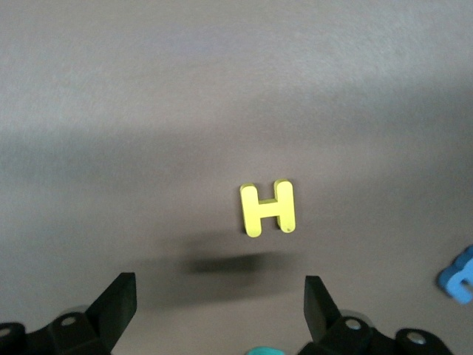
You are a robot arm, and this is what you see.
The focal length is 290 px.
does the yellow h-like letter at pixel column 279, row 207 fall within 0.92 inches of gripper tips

nope

